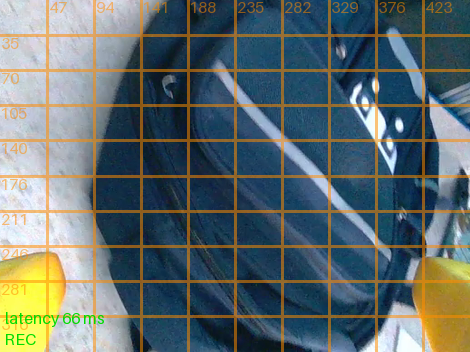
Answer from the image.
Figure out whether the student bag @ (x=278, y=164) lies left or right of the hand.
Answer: That's right.
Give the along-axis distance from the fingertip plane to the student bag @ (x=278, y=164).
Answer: 0.152 meters ahead.
